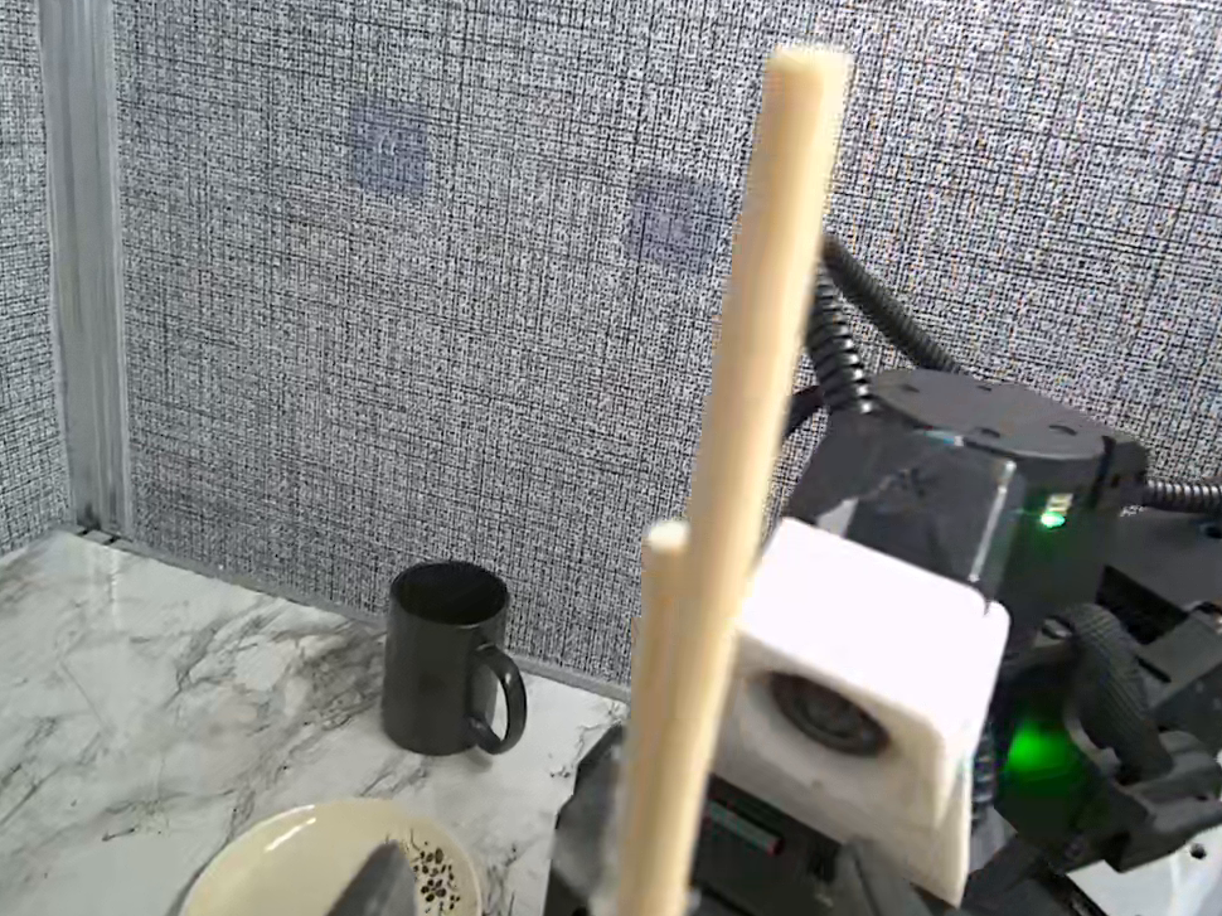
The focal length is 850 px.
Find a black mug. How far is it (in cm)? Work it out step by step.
Position in the image: (450, 660)
Edges: (384, 658), (509, 658)
Span in pixels = 509 - 384 = 125 px
Physical span ≈ 8.2 cm
Distance = focal length * physical span / span in pixels = 850 * 8.2 / 125 = 55.8 cm
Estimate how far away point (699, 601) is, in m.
0.061
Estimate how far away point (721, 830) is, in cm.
15.6
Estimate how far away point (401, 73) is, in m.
0.643
